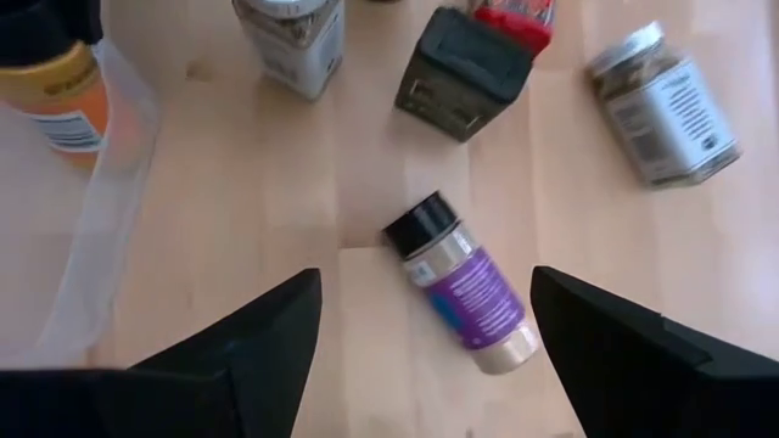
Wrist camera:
[request] If only the left half of the picture were kept, would the orange label at [85, 129] be cropped out?
[reply] No
[request] If a tool sweeps the purple-labelled jar at [469, 292] leftward in the camera image, does the purple-labelled jar at [469, 292] get closer to the orange label at [85, 129]?
[reply] Yes
